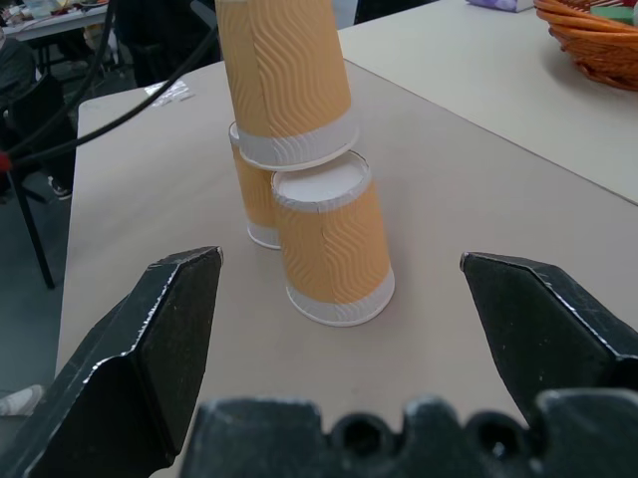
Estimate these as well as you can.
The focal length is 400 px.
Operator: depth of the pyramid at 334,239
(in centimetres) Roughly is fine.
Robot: Around 20cm.
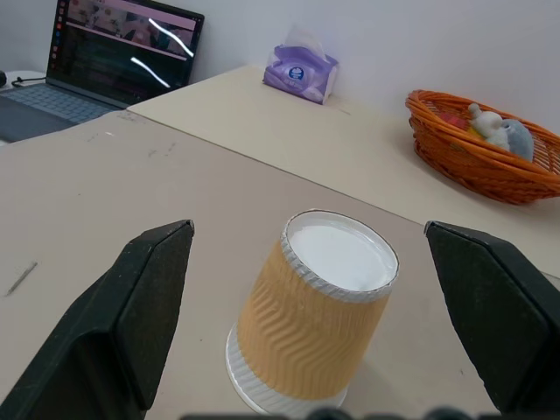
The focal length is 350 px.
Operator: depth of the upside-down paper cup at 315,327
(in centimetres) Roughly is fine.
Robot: Around 15cm.
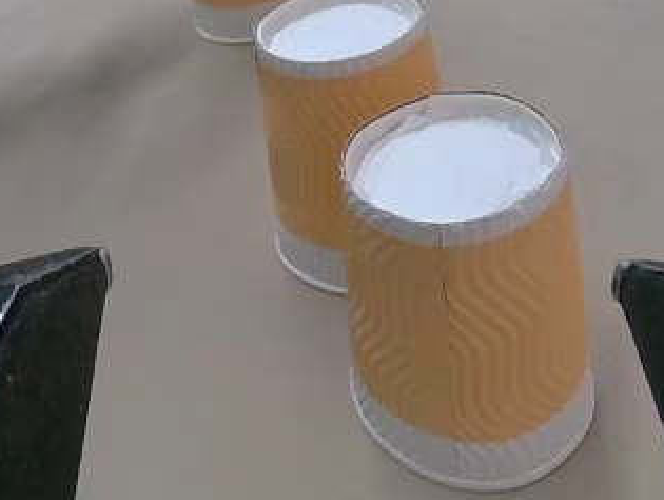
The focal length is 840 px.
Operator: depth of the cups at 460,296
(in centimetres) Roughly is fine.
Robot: Around 19cm.
